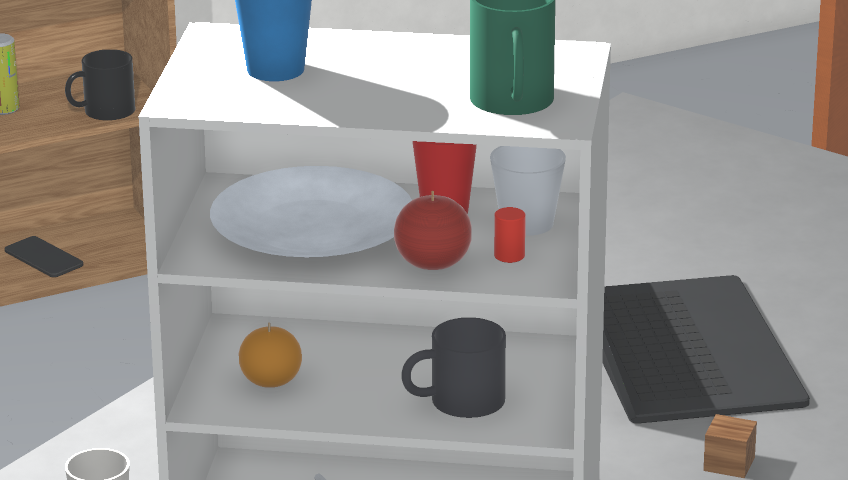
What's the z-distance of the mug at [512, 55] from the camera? about 2.80 metres
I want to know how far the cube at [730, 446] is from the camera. about 3.22 metres
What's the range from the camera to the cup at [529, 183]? about 2.94 metres
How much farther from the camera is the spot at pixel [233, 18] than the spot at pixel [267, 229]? about 2.43 metres
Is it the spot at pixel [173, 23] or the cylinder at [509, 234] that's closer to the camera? the cylinder at [509, 234]
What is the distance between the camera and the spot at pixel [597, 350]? about 3.06 metres
